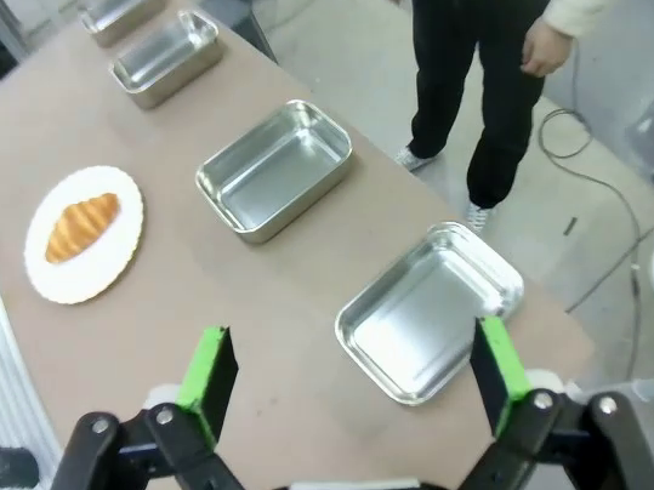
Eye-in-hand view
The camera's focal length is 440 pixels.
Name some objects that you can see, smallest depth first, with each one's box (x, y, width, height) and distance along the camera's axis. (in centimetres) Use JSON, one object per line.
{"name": "silver metal tray", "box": [335, 222, 188, 183], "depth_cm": 47.6}
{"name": "white plate", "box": [24, 166, 119, 138], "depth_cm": 54.6}
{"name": "croissant", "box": [45, 193, 75, 71], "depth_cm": 55.9}
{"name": "silver metal tray", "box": [195, 101, 157, 142], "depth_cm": 59.0}
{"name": "silver metal tray", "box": [110, 11, 112, 98], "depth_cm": 73.4}

